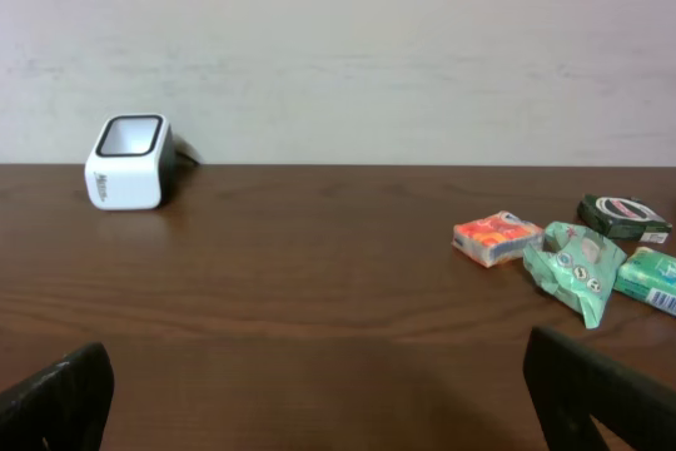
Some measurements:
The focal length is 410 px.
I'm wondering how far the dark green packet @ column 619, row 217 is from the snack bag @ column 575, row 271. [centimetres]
15.0 centimetres
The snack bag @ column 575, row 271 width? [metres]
0.078 metres
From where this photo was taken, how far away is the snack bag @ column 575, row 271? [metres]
0.340 metres
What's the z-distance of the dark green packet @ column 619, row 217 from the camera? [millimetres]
432 millimetres
